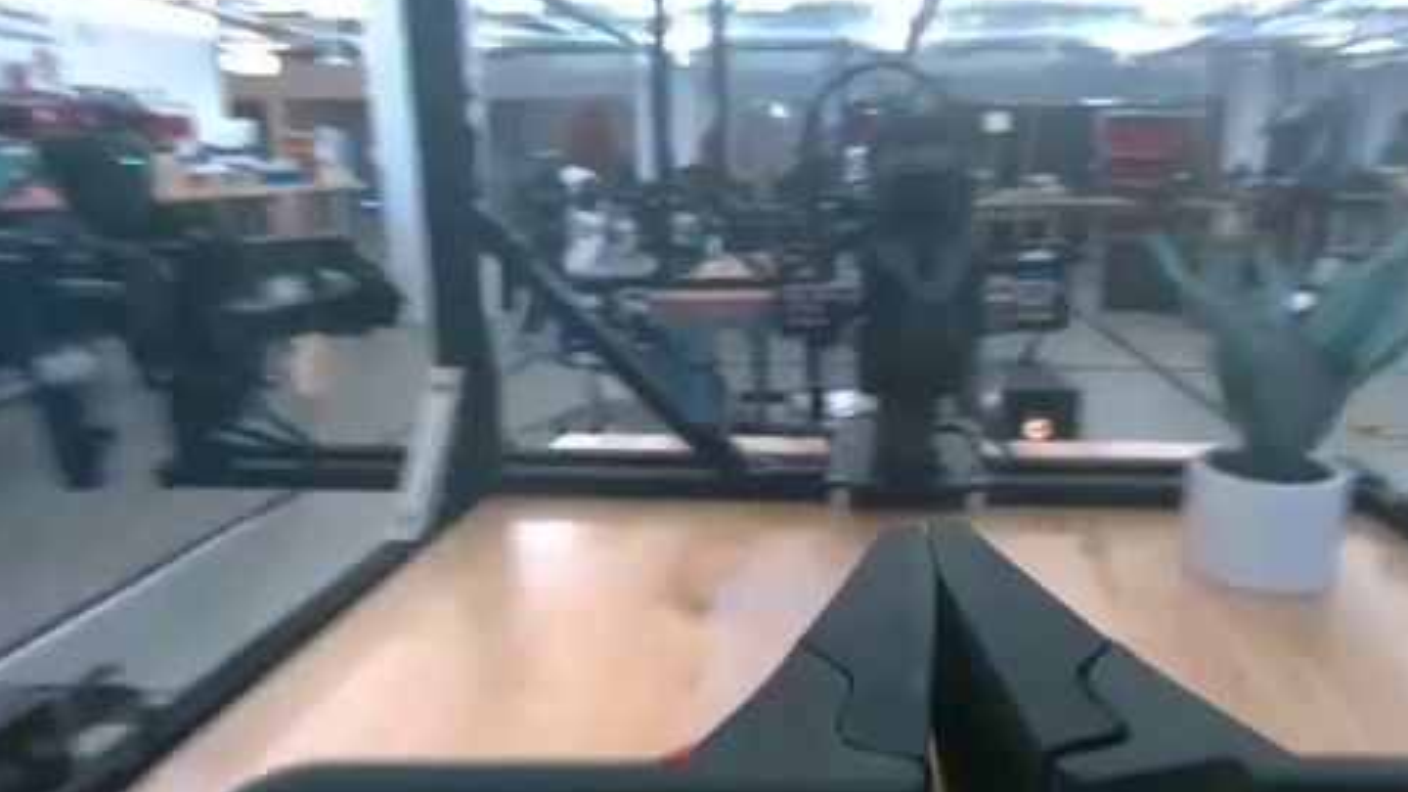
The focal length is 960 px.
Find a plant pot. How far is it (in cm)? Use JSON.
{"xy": [1262, 526], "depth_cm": 59.7}
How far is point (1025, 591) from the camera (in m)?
0.089
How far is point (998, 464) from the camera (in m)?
0.812
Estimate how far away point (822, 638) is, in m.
0.079
